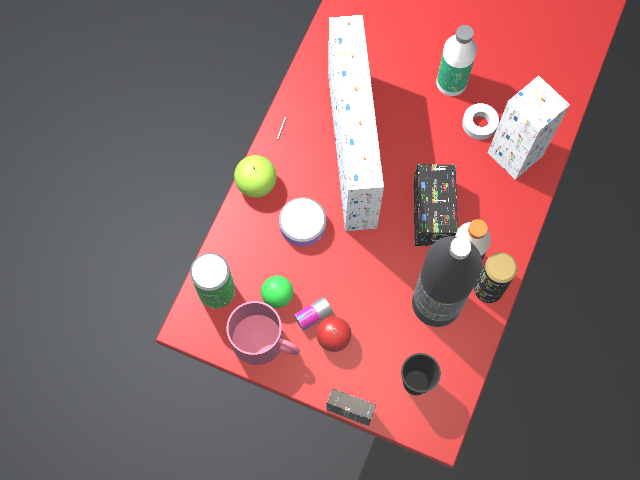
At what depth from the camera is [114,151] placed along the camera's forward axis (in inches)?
108.92

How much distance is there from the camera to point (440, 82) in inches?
71.71

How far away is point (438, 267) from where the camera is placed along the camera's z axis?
1462 millimetres

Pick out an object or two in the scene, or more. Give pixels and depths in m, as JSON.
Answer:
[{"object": "battery", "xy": [313, 313], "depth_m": 1.669}, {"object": "bottle", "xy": [457, 62], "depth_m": 1.724}]

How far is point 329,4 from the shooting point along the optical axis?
6.264 ft

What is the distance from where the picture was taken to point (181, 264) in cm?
265.5

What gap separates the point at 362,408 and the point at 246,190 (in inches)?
17.43

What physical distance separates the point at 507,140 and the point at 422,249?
0.804 feet

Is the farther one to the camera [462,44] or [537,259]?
[537,259]

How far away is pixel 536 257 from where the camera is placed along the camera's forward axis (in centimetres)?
266.1

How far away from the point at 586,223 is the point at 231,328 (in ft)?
4.555

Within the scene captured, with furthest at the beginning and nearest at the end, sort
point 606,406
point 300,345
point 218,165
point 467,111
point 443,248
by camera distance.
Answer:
point 218,165 > point 606,406 > point 467,111 > point 300,345 > point 443,248

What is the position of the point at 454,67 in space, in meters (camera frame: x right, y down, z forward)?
(0.243, -0.312, 1.742)

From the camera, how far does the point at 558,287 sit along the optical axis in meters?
2.633

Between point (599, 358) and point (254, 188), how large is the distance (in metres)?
1.276

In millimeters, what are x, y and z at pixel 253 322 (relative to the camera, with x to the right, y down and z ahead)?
(-117, 145, 1693)

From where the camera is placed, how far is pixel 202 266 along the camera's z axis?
1.603 metres

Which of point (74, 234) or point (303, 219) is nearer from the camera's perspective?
point (303, 219)
